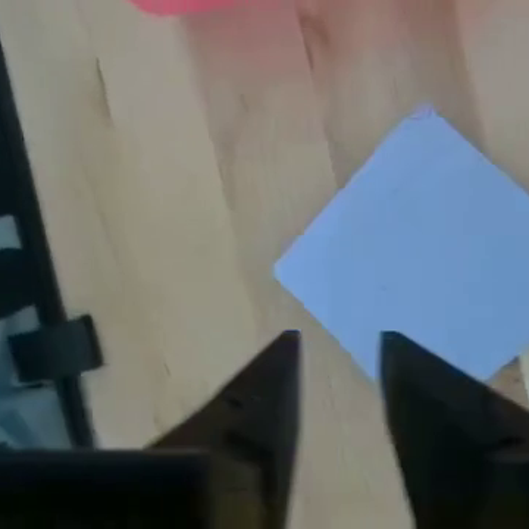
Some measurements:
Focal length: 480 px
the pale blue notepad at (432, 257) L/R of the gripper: right
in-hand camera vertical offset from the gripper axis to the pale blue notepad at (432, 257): up by 0.4 cm
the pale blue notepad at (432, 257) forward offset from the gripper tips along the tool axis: 5.1 cm
